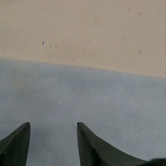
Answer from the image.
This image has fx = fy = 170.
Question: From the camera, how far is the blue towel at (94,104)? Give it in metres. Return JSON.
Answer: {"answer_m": 0.236}

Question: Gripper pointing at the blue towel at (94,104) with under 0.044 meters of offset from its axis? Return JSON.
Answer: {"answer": false}

